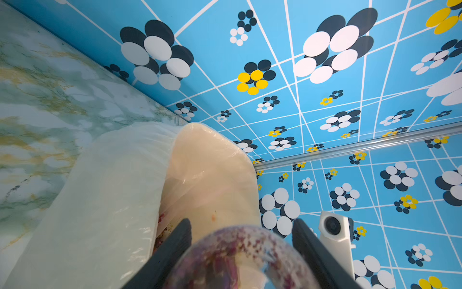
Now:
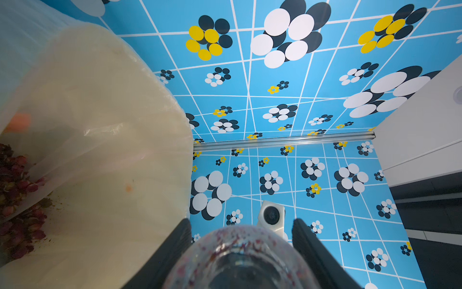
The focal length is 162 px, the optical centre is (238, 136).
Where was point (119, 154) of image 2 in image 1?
[203, 192]
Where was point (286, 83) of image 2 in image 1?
[340, 91]
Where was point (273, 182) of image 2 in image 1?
[347, 196]
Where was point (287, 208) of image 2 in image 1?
[370, 226]
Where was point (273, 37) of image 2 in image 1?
[315, 57]
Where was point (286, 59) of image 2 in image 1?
[334, 71]
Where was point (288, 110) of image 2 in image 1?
[349, 116]
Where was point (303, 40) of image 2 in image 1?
[350, 48]
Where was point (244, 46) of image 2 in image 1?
[287, 74]
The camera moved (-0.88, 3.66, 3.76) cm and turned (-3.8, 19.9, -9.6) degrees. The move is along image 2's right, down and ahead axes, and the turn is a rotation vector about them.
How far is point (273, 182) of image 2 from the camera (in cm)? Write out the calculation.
In image 1: (347, 196)
Lens distortion: small
Without the rotation = (347, 196) rotated by (3.8, -19.9, 9.6) degrees = (269, 187)
Disparity in y = 187 - 182 = 5 px, too small to triangulate
Depth by eye ~ 80.2 cm
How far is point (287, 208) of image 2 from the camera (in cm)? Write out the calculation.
In image 1: (370, 226)
Lens distortion: small
Without the rotation = (370, 226) rotated by (3.8, -19.9, 9.6) degrees = (280, 211)
Disparity in x = 280 - 287 = -7 px, too small to triangulate
Depth by eye ~ 74.4 cm
